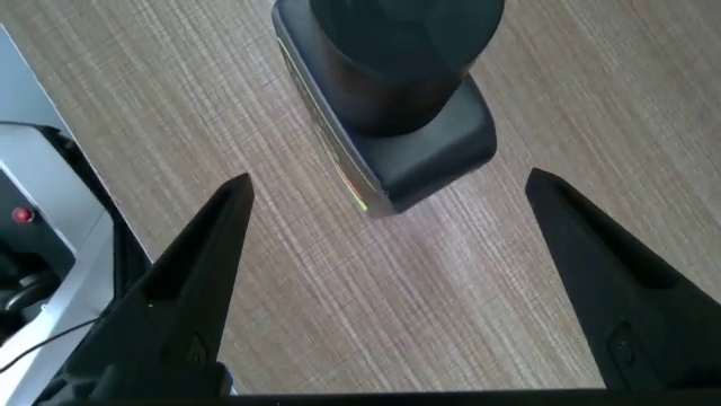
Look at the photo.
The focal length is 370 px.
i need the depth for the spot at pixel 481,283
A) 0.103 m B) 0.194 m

B) 0.194 m

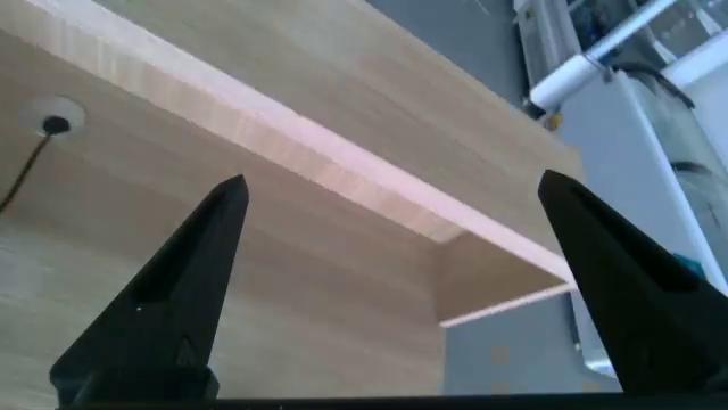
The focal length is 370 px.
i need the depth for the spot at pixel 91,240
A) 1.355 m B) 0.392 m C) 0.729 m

B) 0.392 m

